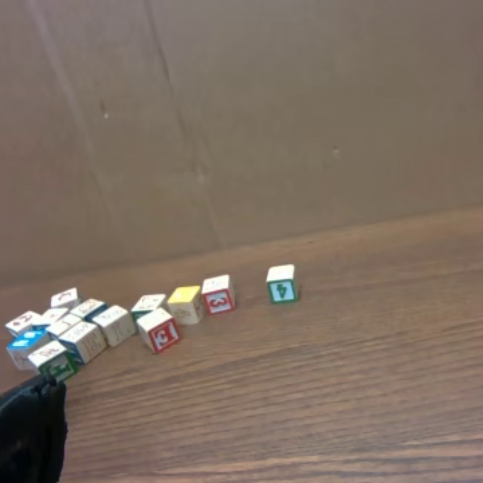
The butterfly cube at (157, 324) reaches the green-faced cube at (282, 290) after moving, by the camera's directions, 12.5 cm to the right, 2.9 cm up and 4.0 cm forward.
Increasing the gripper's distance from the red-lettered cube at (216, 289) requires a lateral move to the right.
